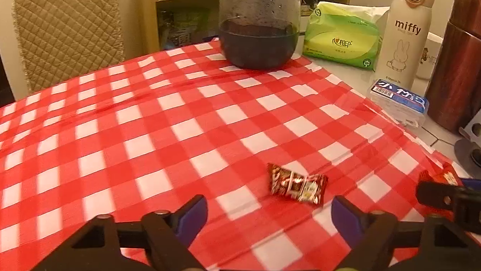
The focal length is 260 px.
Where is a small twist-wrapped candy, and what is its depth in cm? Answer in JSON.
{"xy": [297, 183], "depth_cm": 21.0}
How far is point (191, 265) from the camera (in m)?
0.064
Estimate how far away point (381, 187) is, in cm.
22.7
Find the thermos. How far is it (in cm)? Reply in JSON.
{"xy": [470, 60], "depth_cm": 26.1}
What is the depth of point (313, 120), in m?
0.302
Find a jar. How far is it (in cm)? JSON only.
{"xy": [258, 17], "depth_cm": 34.2}
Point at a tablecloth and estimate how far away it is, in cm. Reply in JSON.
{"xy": [135, 124], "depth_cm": 27.1}
